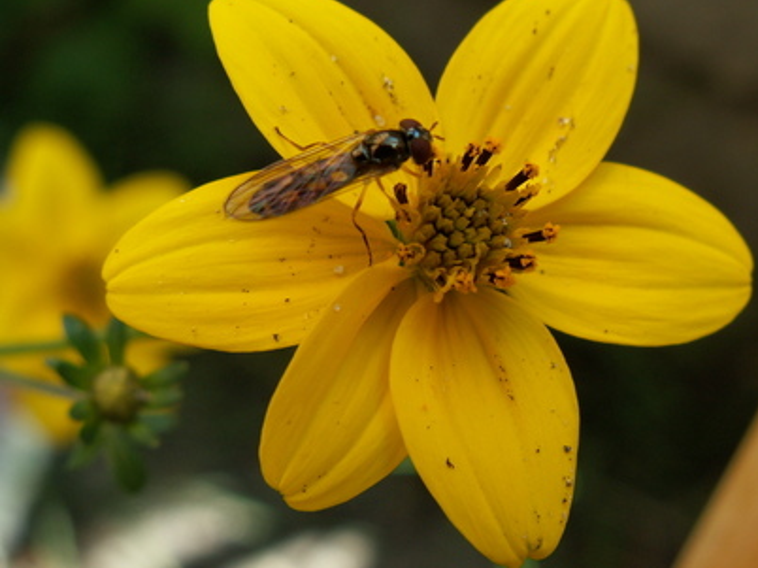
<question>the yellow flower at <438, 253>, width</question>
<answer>0.020 m</answer>
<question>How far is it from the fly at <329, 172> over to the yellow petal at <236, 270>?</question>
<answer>0.005 m</answer>
